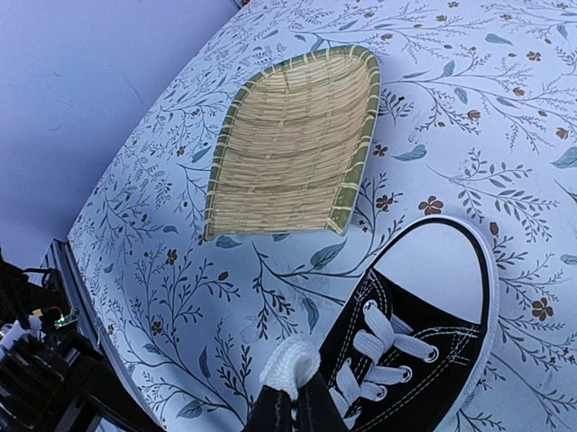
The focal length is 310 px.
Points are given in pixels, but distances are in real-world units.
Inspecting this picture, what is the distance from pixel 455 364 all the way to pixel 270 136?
0.836 ft

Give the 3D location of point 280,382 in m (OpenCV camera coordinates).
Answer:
(-0.002, 0.044, 0.073)

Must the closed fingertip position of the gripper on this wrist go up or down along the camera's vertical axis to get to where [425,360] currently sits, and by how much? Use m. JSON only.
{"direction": "down", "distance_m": 0.021}

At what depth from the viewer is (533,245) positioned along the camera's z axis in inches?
6.01

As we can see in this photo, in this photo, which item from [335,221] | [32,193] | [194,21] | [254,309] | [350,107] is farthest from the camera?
[194,21]

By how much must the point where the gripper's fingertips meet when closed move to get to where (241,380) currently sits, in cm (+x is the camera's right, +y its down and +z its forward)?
(-3.8, 7.4, 11.5)

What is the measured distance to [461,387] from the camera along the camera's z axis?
122mm

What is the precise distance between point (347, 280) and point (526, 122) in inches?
7.51

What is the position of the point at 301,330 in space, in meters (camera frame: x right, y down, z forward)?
(0.008, 0.082, 0.206)

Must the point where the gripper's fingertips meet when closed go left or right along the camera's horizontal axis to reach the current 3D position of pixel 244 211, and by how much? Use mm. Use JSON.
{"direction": "left", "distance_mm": 38}

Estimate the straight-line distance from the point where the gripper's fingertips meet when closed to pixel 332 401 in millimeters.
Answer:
28

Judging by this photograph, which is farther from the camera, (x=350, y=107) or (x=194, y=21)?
(x=194, y=21)

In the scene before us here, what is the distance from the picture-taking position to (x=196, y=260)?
28.9cm

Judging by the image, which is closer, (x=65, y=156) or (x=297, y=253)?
(x=297, y=253)

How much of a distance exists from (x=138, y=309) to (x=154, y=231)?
9.5 centimetres

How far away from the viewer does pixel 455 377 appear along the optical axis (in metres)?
0.12

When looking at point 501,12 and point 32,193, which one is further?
point 32,193

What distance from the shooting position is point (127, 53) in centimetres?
53.6

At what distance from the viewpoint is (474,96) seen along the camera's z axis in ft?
0.72

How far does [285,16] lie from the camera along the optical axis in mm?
464

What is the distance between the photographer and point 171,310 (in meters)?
0.28

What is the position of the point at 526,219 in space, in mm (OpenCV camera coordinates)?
(156, 3, 162)

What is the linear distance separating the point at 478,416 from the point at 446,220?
0.385ft

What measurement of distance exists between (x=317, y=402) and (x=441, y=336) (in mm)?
96

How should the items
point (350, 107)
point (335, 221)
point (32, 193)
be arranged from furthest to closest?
point (32, 193)
point (350, 107)
point (335, 221)

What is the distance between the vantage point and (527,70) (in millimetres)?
202

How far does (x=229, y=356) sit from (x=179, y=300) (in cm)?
8.4
